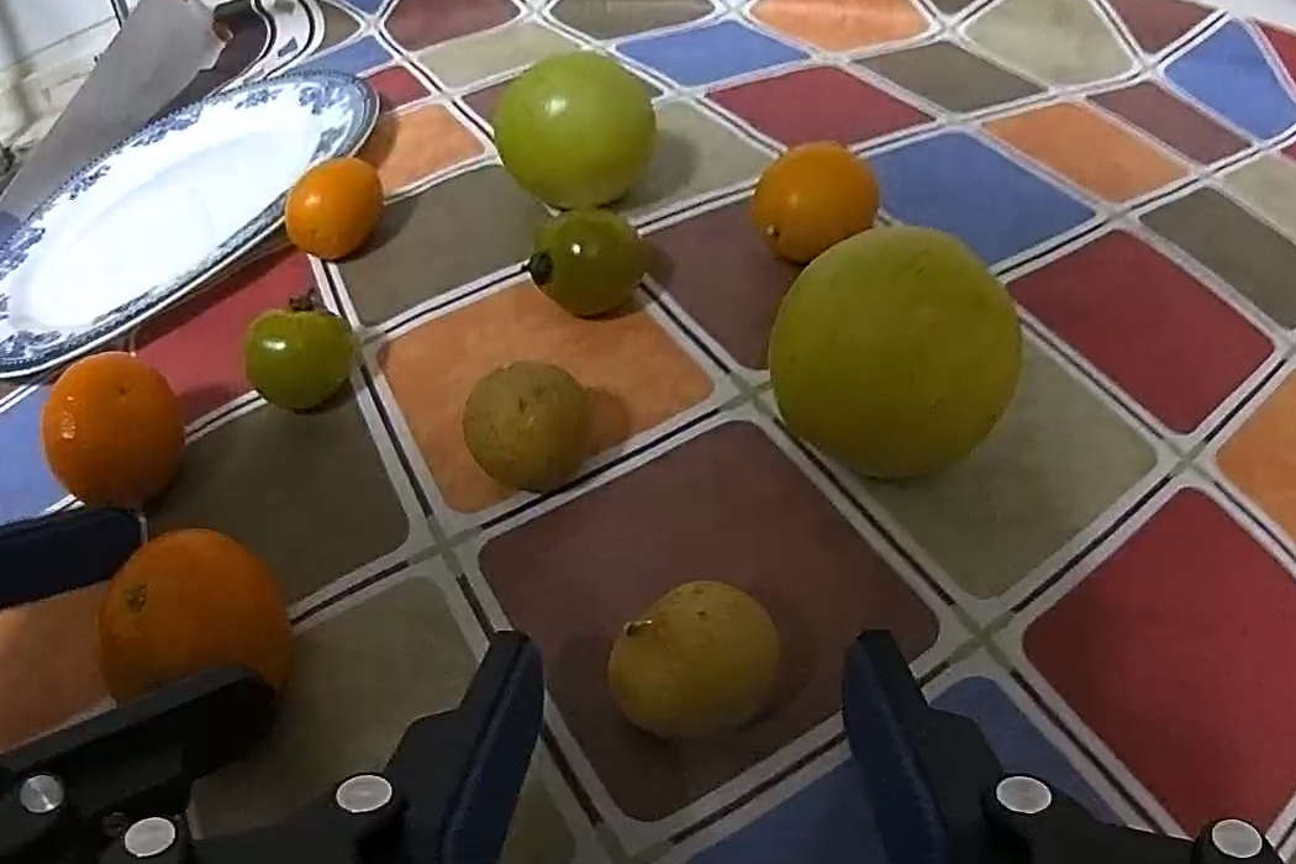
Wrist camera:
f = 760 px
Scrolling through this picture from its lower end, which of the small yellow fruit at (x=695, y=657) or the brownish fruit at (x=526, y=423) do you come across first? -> the small yellow fruit
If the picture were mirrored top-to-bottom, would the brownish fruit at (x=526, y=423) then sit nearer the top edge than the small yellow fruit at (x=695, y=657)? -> no
